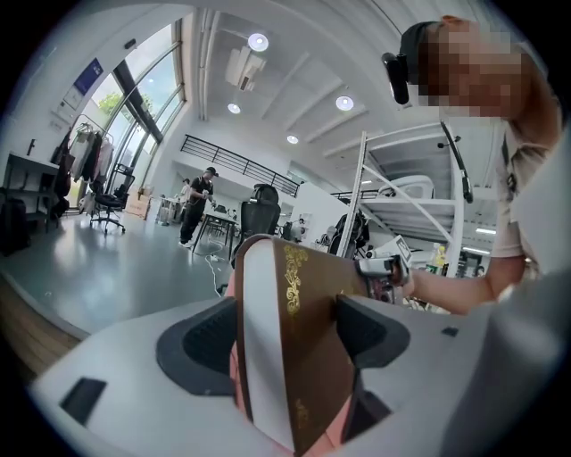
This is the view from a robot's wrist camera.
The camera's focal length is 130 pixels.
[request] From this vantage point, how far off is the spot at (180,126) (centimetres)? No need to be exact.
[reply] 325 centimetres
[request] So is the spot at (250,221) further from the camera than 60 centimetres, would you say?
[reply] Yes
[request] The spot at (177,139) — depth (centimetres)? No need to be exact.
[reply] 350 centimetres
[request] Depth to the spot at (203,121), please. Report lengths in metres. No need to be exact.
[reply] 4.15 metres
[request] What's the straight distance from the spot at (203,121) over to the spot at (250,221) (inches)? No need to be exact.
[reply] 239 inches
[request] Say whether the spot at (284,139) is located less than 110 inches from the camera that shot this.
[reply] No
